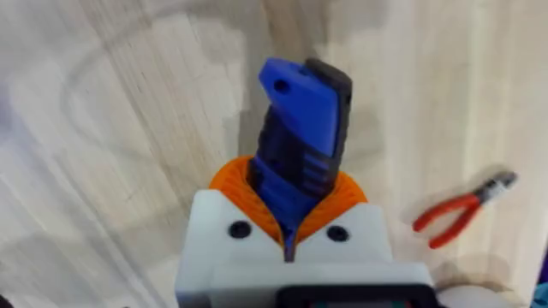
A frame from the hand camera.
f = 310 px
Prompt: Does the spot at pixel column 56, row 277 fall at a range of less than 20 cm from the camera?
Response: No.

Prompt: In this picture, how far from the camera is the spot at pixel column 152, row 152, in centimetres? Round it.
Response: Around 31 cm.

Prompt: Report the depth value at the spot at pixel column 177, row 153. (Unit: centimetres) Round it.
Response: Around 31 cm.

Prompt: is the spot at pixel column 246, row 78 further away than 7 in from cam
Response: Yes.

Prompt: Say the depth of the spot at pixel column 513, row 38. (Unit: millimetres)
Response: Around 303 mm.

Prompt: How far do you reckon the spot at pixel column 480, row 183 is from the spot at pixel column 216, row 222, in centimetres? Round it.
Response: Around 37 cm.

